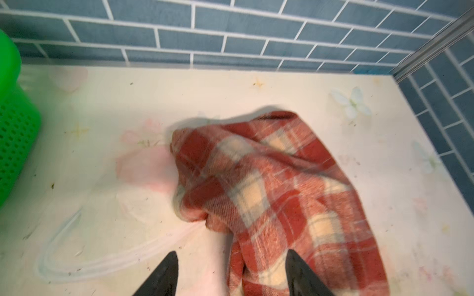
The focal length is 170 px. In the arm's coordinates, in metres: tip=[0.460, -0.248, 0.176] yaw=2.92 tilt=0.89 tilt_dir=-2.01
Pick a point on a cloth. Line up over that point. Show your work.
Cloth: pixel (267, 187)
Going straight down, the gripper lands at: (200, 245)
Gap right in the image ≈ 0.062 m
Gap up in the image ≈ 0.058 m
Image right, in the arm's axes = (cos(yaw), sin(yaw)) = (cos(2.92), sin(2.92)) = (-0.976, 0.220)
Image up, in the arm's axes = (-sin(yaw), cos(yaw)) = (-0.220, -0.976)
Move = gap right × image right + gap up × image up = 0.062 × (-0.976, 0.220) + 0.058 × (-0.220, -0.976) = (-0.073, -0.043) m
Goal = tip + move = (0.460, -0.248) + (-0.073, -0.043) = (0.387, -0.291) m
Distance to move = √((-0.073)² + (-0.043)²) = 0.085 m
Lined up before the move (within 0.02 m)? 0.085 ≥ 0.02, so no
